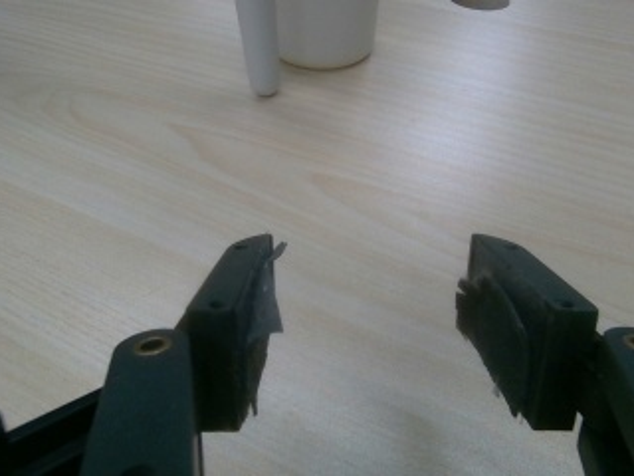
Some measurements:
Input: What's the distance to point (482, 389) from the camera position?
(A) 7.4 centimetres
(B) 13.7 centimetres
Output: (B) 13.7 centimetres
Input: Is it the case that point (2, 383) is closer to the camera than point (141, 183)?
(A) Yes
(B) No
Output: (A) Yes
Input: Along the viewing direction, how far away is point (611, 334)?
(A) 1.7 centimetres
(B) 6.6 centimetres
(C) 0.9 centimetres
(D) 3.4 centimetres
Output: (B) 6.6 centimetres
Input: Does point (577, 379) lie beyond 3 centimetres of the camera?
(A) No
(B) Yes
Output: (B) Yes
Input: How far from the camera would you say point (207, 147) is?
(A) 84.2 centimetres
(B) 22.1 centimetres
(C) 164.3 centimetres
(D) 43.1 centimetres
Output: (B) 22.1 centimetres
Input: For this image, is point (442, 237) less than 8 centimetres away from the camera?
(A) Yes
(B) No
Output: (B) No
Input: Give the 3D distance separating point (207, 147) and point (2, 383).
(A) 7.4 centimetres
(B) 13.0 centimetres
Output: (B) 13.0 centimetres
